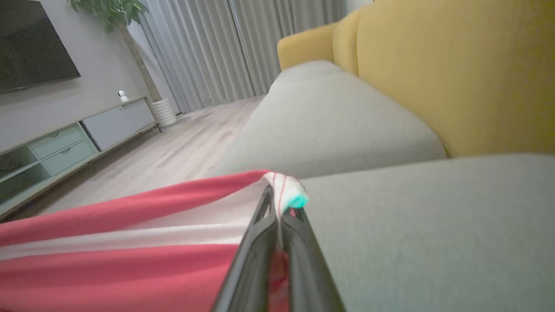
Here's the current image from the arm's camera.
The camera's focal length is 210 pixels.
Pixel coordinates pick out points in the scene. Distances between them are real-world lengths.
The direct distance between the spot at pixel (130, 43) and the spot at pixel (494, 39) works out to 11.9 feet.
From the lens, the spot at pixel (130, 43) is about 8.9 feet away.
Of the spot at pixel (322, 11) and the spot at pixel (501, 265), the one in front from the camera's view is the spot at pixel (501, 265).
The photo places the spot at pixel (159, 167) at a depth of 5.5 feet.
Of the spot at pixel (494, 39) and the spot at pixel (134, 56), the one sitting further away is the spot at pixel (134, 56).
